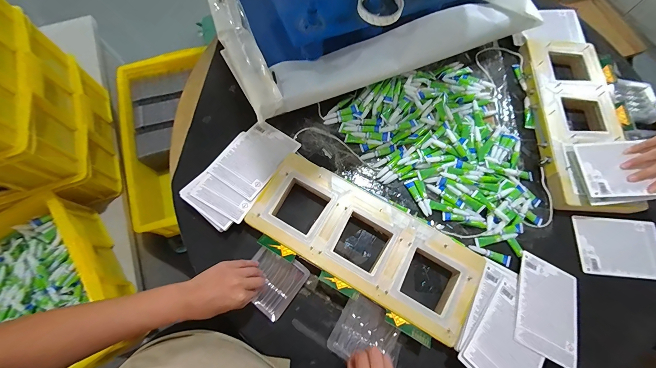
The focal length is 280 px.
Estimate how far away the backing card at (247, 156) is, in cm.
58.6
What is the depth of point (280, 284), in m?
0.501
